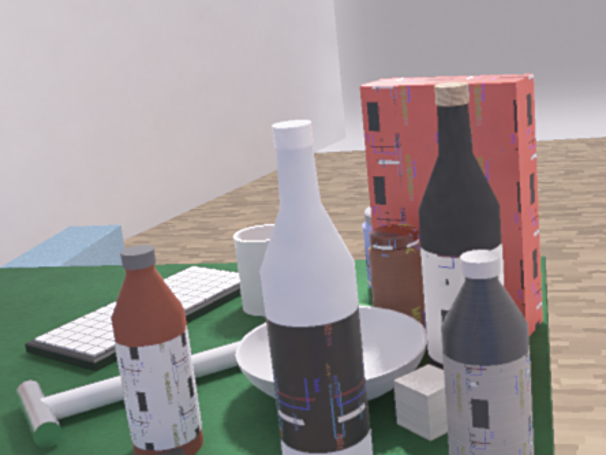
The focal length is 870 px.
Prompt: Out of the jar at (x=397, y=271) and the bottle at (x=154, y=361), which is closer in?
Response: bottle

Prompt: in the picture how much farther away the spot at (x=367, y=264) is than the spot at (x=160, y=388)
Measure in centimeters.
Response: 37.7

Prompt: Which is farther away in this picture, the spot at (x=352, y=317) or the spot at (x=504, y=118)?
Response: spot at (x=504, y=118)

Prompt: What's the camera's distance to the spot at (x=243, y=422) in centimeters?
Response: 84.8

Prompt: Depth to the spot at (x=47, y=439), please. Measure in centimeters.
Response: 84.0

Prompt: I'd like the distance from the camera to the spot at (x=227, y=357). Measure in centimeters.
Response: 95.7

